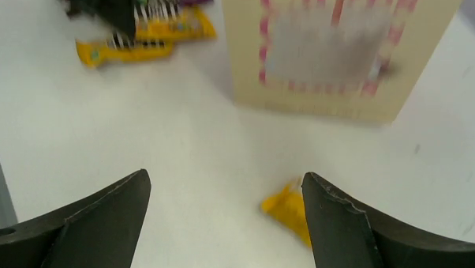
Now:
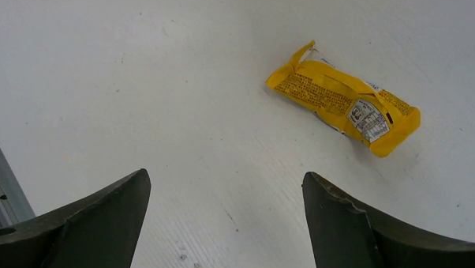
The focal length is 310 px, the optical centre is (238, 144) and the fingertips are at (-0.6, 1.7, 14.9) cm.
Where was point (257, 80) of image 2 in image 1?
[253, 199]
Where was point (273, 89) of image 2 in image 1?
[266, 212]
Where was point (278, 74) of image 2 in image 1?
[272, 200]
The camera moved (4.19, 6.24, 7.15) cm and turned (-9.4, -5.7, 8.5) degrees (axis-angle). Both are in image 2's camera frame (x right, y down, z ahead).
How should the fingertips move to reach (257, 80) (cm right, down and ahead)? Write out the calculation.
Same point in image 1: (253, 199)
Lens distortion: small
Corrected for the turn = (253, 199) rotated by (9.4, 5.7, -8.5) degrees = (288, 143)
Shift in y = 143 - 80 = 63 px
Pixels from centre = 143 - 144 = -1 px
Depth = (focal length * move down - pixels from centre * move ahead) / shift = (310 * 6.24 - (-1) * 7.15) / 63 = (1934.4 - (-7.15)) / 63 = 1941.55 / 63 = 30.8 cm
Right of the camera = (x - centre x) * depth / focal length = (257 - 238) * 30.8 / 310 = 1.9 cm
Down from the camera = (y - centre y) * depth / focal length = (80 - 144) * 30.8 / 310 = -6.4 cm
From the fingertips = (right, down, depth) - fingertips = (1.9, -6.4, 30.8) - (-0.6, 1.7, 14.9) = (2.5, -8.1, 15.9) cm
Between the fingers? no
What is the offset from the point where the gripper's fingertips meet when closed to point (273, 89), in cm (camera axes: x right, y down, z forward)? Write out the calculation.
Same point in image 1: (266, 212)
Lens distortion: small
Corrected for the turn = (266, 212) rotated by (9.4, 5.7, -8.5) degrees = (303, 154)
Shift in y = 154 - 89 = 65 px
Pixels from centre = 154 - 144 = 10 px
Depth = (focal length * move down - pixels from centre * move ahead) / shift = (310 * 6.24 - 10 * 7.15) / 65 = (1934.4 - 71.5) / 65 = 1862.9 / 65 = 28.7 cm
Right of the camera = (x - centre x) * depth / focal length = (273 - 238) * 28.7 / 310 = 3.2 cm
Down from the camera = (y - centre y) * depth / focal length = (89 - 144) * 28.7 / 310 = -5.1 cm
From the fingertips = (right, down, depth) - fingertips = (3.2, -5.1, 28.7) - (-0.6, 1.7, 14.9) = (3.8, -6.8, 13.8) cm
Between the fingers? no
